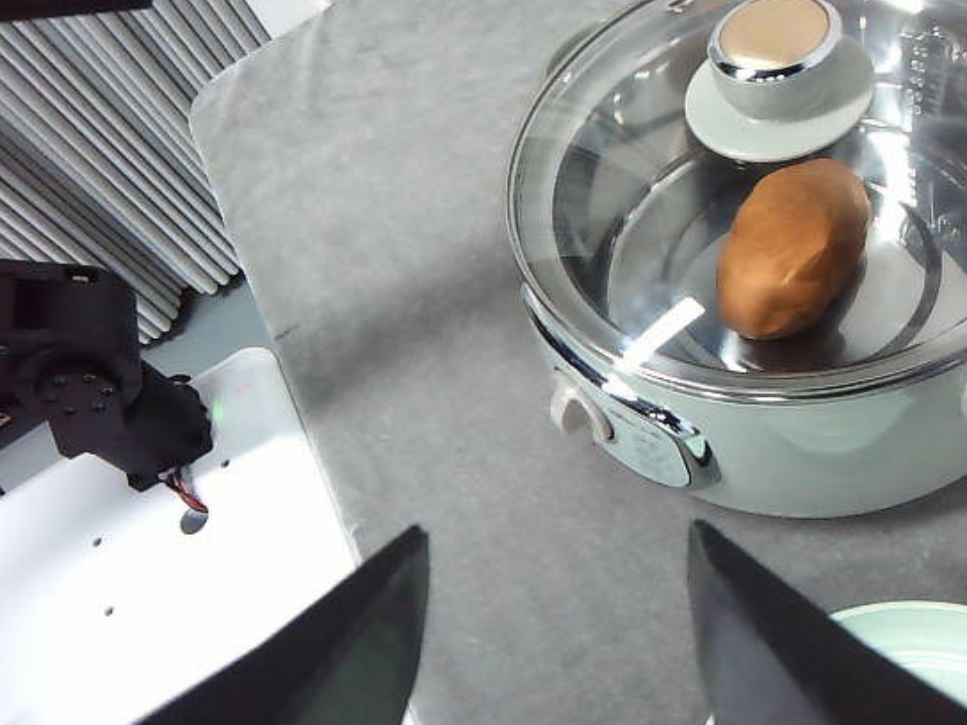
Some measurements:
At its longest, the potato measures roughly 0.090 metres.
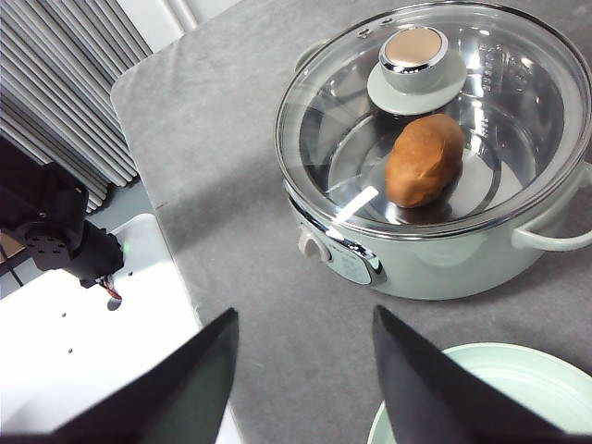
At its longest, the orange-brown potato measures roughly 0.090 metres.
